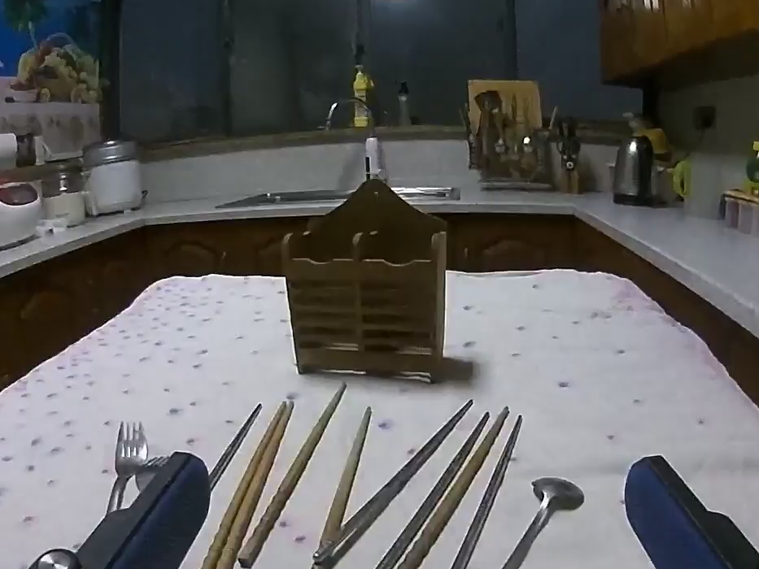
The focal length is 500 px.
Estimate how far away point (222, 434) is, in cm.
38.6
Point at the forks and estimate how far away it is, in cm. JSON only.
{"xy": [129, 458], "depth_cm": 33.7}
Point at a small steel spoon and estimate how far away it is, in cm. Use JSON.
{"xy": [506, 568], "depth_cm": 24.9}
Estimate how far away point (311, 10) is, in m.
1.988
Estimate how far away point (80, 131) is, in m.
1.943
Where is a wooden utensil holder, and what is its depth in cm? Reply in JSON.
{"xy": [368, 296], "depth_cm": 46.8}
